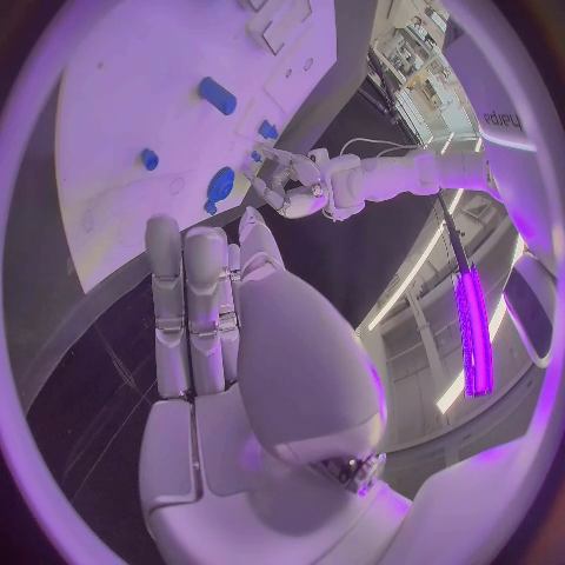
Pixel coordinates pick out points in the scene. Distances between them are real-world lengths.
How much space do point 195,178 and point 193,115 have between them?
93mm

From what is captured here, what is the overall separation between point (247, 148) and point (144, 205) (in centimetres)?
20.6

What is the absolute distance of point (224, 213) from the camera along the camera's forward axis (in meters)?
0.406

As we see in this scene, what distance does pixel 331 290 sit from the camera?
108.1 cm

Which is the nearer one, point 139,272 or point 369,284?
point 139,272

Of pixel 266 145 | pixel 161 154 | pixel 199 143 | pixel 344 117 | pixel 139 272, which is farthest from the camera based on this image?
pixel 344 117

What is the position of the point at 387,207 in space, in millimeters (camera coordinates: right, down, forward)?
(729, -389, 849)

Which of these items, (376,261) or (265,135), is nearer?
(265,135)

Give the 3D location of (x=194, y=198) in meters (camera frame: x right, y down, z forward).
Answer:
(-0.143, -0.117, 0.242)

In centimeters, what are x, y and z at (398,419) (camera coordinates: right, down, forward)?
(183.2, 166.4, 161.8)

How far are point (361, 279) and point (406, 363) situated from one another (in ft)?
6.471

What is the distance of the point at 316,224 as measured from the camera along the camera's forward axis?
36.59 inches

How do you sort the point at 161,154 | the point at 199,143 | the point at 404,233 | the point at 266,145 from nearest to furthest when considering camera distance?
the point at 161,154 < the point at 199,143 < the point at 266,145 < the point at 404,233

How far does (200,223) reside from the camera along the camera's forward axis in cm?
31.6

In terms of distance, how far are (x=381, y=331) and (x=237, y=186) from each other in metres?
3.157

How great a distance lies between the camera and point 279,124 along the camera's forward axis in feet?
0.903

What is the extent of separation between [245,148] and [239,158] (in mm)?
19

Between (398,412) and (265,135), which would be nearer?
(265,135)

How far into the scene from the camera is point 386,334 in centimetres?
247.2

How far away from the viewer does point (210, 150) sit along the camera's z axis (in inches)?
7.38

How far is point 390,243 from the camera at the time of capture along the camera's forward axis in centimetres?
93.9

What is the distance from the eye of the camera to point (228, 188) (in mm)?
281

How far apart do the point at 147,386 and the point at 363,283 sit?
143.6 centimetres
